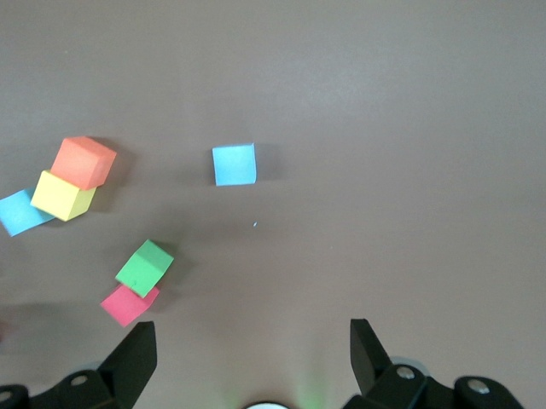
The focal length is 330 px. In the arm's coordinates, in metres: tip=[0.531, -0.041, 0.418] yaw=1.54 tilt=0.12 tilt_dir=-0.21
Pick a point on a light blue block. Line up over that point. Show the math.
Light blue block: at (234, 159)
Spot straight below the gripper: (271, 183)
Error right in the picture ≈ -0.056 m
Error up in the picture ≈ 0.048 m
Picture right, in the arm's axes = (cos(yaw), sin(yaw)) = (cos(1.54), sin(1.54)) = (0.031, 1.000)
Picture up, in the arm's axes = (-sin(yaw), cos(yaw)) = (-1.000, 0.031)
Move = error right · picture right + error up · picture up = -0.056 · (0.031, 1.000) + 0.048 · (-1.000, 0.031) = (-0.050, -0.055) m
New position = tip + move = (0.531, -0.041) + (-0.050, -0.055) = (0.481, -0.096) m
Distance to move = √((-0.050)² + (-0.055)²) = 0.074 m
Lined up already (within 0.02 m)? 0.074 ≥ 0.02, so no
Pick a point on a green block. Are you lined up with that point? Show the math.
Green block: at (147, 266)
Spot straight below the gripper: (271, 183)
Error right in the picture ≈ -0.207 m
Error up in the picture ≈ -0.125 m
Picture right, in the arm's axes = (cos(yaw), sin(yaw)) = (cos(1.54), sin(1.54)) = (0.031, 1.000)
Picture up, in the arm's axes = (-sin(yaw), cos(yaw)) = (-1.000, 0.031)
Move = error right · picture right + error up · picture up = -0.207 · (0.031, 1.000) + (-0.125) · (-1.000, 0.031) = (0.119, -0.211) m
New position = tip + move = (0.531, -0.041) + (0.119, -0.211) = (0.650, -0.252) m
Distance to move = √(0.119² + (-0.211)²) = 0.242 m
Lined up (within 0.02 m)? 0.242 ≥ 0.02, so no
